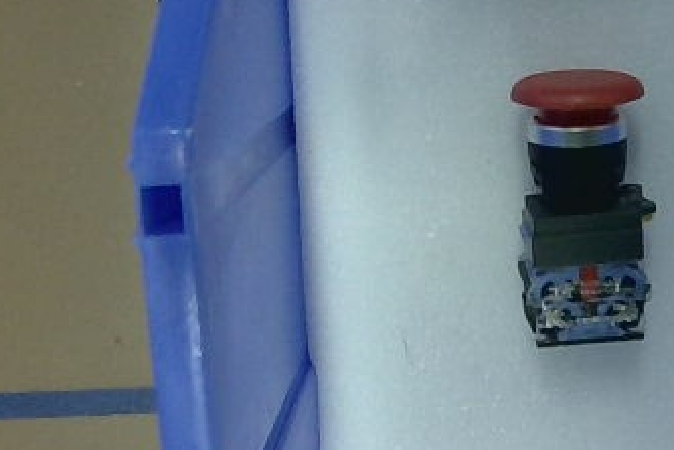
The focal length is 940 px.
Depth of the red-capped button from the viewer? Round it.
0.27 m.
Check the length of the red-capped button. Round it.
0.04 m.
